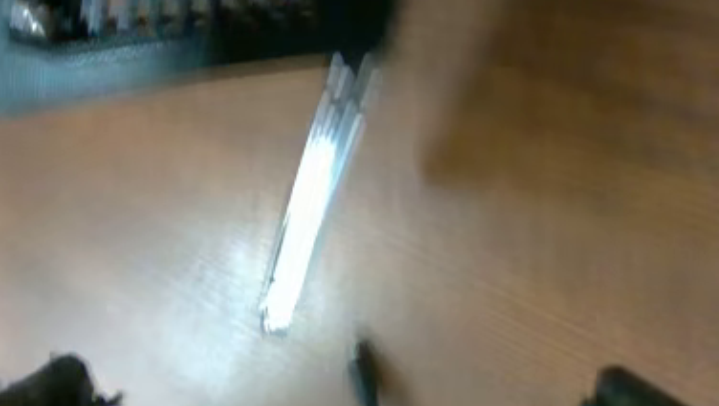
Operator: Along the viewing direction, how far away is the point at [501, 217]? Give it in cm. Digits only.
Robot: 19.9
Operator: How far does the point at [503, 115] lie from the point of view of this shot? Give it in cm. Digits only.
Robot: 19.5
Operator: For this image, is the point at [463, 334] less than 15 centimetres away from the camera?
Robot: No
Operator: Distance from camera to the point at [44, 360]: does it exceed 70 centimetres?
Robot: No
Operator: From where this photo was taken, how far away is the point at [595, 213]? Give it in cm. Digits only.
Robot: 18.0
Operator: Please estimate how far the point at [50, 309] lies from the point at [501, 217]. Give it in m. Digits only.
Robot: 0.358
